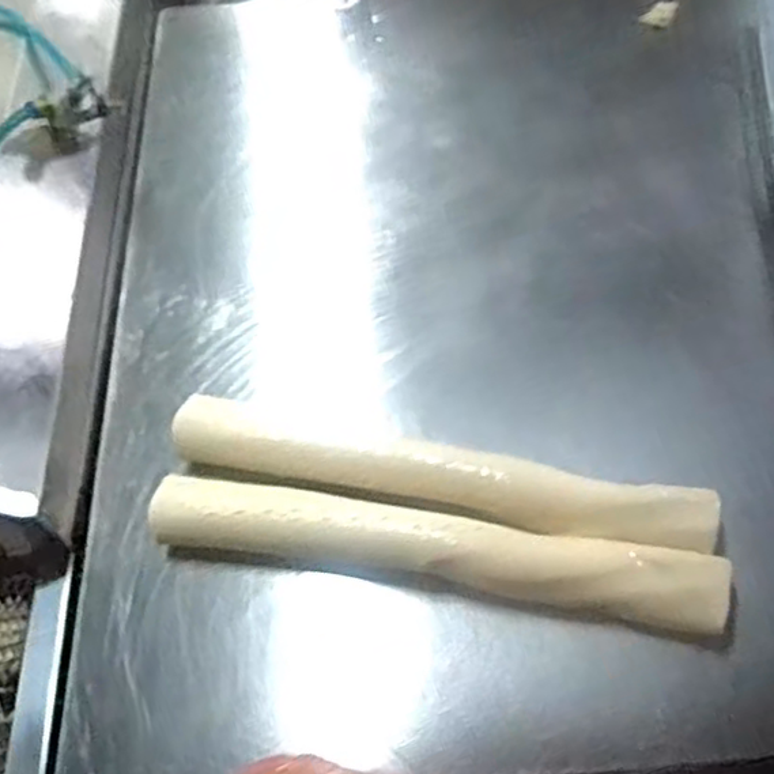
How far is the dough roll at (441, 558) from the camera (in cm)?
57.6
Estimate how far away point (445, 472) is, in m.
0.582
